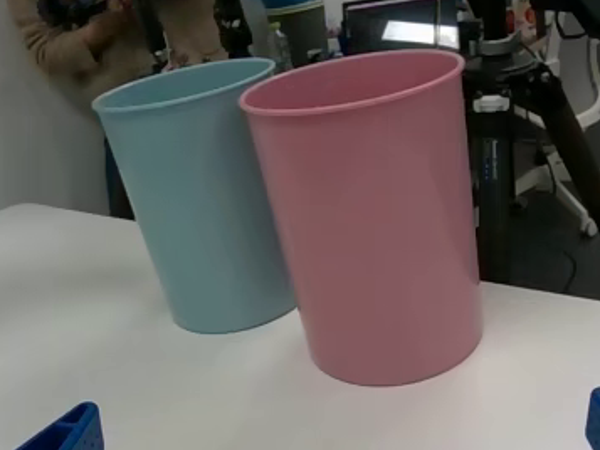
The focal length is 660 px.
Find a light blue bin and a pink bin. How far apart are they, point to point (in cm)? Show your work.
Light blue bin: pixel (189, 165), depth ~ 53.6 cm
Pink bin: pixel (368, 187), depth ~ 42.9 cm
Difference across the image ~ 14.3 cm
Depth difference = 53.6 - 42.9 = 10.7 cm
Distance = sqrt(difference across the image**2 + depth difference**2) = sqrt(14.3**2 + 10.7**2) = 17.9 cm
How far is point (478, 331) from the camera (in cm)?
51.7
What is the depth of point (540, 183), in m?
2.487
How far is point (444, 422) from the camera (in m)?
0.448
